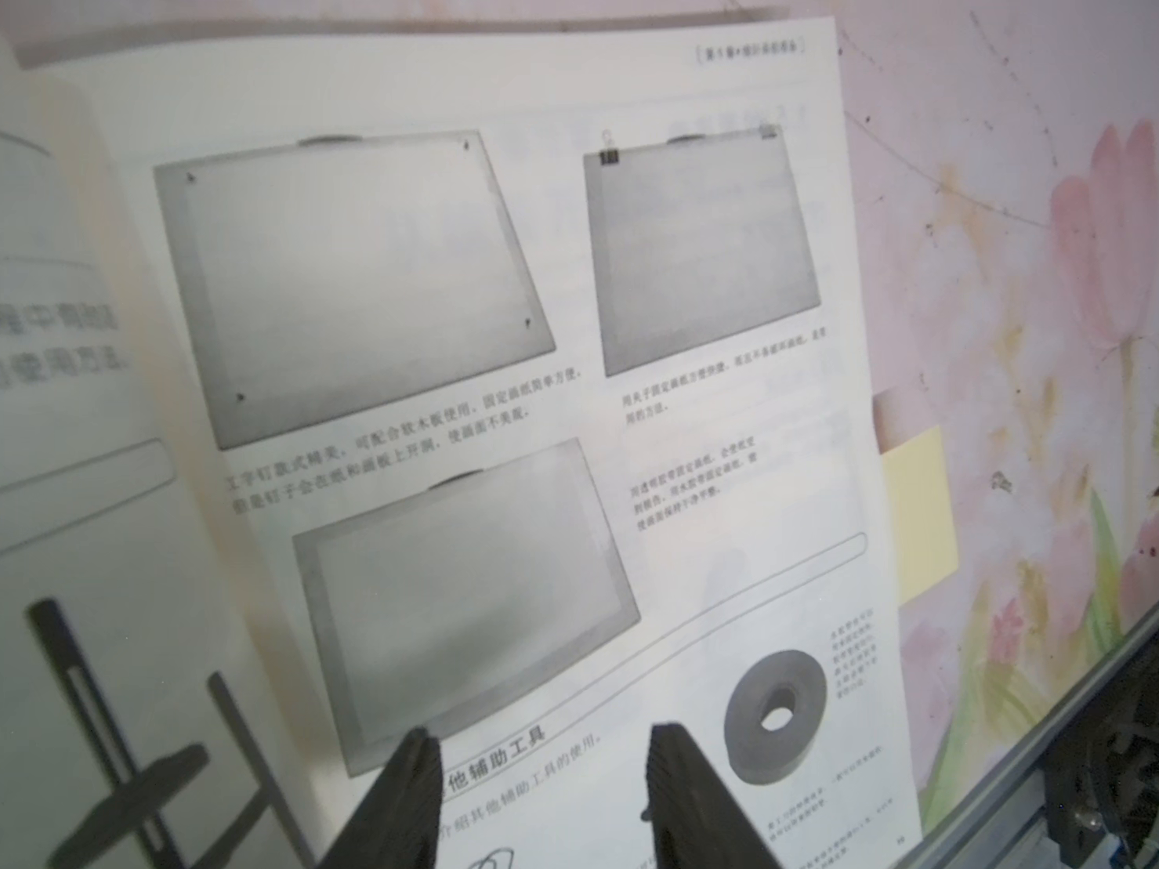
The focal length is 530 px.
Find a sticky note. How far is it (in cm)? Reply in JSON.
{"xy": [913, 461], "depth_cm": 19.3}
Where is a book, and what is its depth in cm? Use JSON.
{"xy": [338, 367], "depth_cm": 10.6}
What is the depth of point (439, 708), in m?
0.120
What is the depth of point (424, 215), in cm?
11.0
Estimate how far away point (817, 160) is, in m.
0.157
